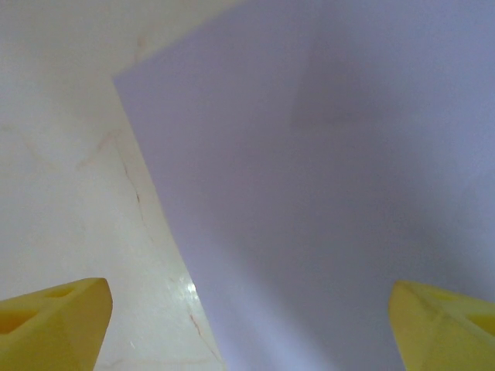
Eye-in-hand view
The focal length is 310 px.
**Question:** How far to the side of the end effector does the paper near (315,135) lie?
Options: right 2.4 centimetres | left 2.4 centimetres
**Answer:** right 2.4 centimetres

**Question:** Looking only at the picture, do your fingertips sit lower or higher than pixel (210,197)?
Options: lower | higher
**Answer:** lower

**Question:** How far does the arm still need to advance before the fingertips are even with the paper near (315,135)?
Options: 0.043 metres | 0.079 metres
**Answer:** 0.043 metres

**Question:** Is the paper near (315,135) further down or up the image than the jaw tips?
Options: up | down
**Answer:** up

